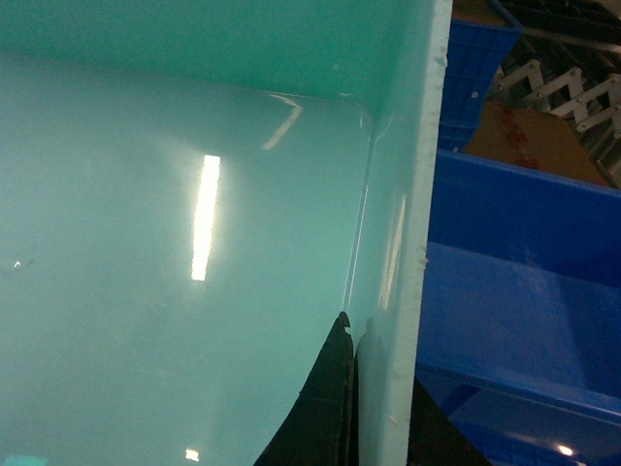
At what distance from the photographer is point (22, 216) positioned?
17.3 centimetres

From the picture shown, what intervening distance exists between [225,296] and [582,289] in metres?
0.70

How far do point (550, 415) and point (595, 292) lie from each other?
0.44m

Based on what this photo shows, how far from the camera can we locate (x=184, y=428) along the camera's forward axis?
0.15 metres

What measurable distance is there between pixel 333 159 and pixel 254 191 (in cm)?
3.8

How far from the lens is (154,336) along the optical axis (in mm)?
160

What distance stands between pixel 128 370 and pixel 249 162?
0.10 metres

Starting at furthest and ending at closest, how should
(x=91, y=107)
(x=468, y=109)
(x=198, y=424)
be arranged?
(x=468, y=109) > (x=91, y=107) > (x=198, y=424)

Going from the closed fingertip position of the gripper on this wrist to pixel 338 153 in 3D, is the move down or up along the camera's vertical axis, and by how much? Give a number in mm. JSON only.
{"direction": "up", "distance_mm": 62}

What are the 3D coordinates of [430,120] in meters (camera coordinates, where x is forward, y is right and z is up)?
(0.070, 0.021, 0.022)

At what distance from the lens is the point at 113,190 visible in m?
0.18

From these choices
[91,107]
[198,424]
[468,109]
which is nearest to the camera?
[198,424]

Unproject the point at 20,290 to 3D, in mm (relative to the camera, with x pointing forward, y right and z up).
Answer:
(166, -126, -21)

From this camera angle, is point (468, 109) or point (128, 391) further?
point (468, 109)

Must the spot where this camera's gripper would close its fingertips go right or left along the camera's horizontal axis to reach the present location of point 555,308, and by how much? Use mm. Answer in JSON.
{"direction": "right", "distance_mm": 378}

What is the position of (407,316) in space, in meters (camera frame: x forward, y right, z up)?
(0.073, 0.017, -0.014)

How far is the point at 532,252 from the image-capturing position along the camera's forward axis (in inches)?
25.85

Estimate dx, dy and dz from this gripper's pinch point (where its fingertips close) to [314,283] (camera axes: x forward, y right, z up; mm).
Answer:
(62, -9, 5)

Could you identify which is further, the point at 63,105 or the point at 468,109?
the point at 468,109

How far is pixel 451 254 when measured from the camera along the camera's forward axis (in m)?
0.68

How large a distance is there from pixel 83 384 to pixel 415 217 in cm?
15.4

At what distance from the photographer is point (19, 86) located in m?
0.19

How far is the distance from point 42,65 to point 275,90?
0.385 ft

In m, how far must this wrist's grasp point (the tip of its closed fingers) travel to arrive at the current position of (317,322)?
0.06

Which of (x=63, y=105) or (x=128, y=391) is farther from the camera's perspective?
(x=63, y=105)

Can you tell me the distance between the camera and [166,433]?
0.15 m

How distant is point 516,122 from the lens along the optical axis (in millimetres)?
1077
